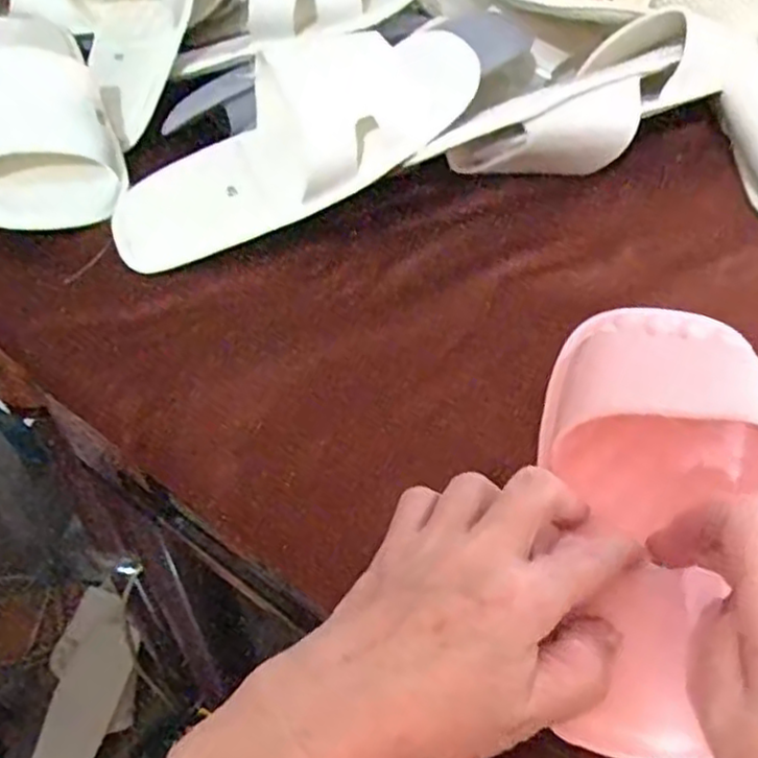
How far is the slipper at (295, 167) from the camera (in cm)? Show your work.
Edge pixels: (111, 218), (474, 51)
True span across the view ≈ 26.4 cm
Span in the image = √((474 - 111)² + (218 - 51)²) = 400 px
Focal length ≈ 760 px
Depth = focal length × true span / span in the image = 760 × 26.4 / 400 = 50.2 cm
